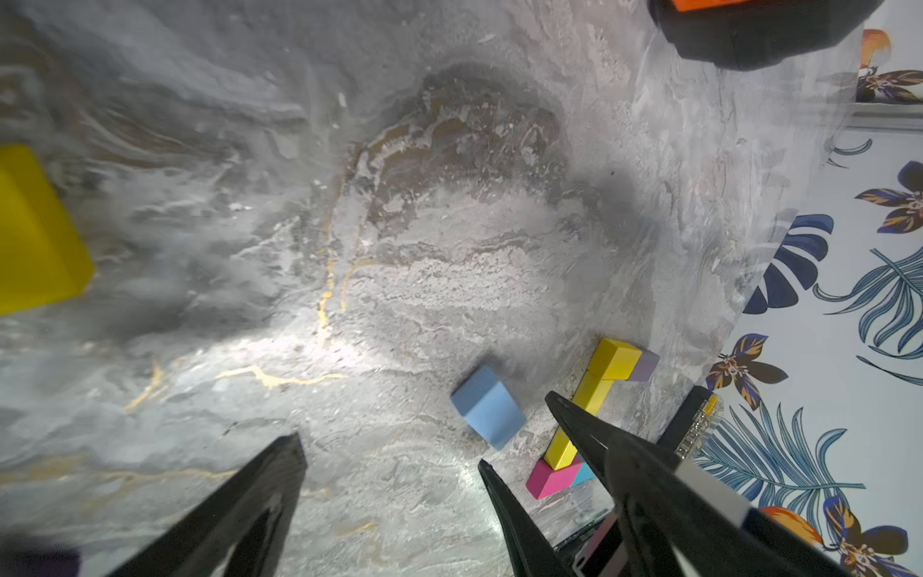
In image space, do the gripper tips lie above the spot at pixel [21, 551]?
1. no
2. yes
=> 2
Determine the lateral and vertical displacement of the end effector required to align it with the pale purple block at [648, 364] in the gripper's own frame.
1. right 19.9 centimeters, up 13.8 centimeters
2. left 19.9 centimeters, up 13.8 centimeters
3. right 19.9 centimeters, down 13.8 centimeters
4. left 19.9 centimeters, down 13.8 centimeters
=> 3
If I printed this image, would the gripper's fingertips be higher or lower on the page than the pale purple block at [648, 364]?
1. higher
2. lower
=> 2
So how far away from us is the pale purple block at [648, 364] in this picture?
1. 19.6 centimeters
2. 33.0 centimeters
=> 2
